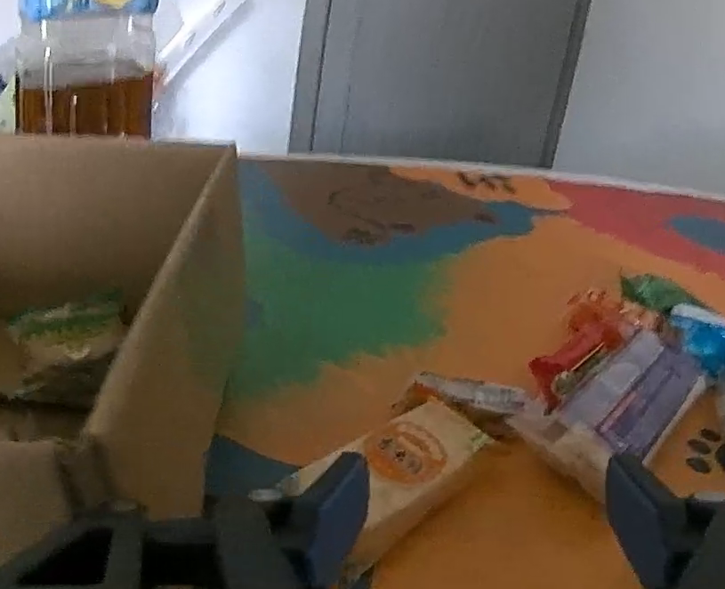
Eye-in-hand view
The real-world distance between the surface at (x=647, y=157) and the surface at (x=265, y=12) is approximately 116 centimeters.
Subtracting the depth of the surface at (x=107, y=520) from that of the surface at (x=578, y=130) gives 188 centimeters.
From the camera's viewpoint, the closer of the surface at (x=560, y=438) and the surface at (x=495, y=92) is the surface at (x=560, y=438).
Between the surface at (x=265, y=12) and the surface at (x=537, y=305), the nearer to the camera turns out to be the surface at (x=537, y=305).
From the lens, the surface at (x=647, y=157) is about 161 centimeters away.
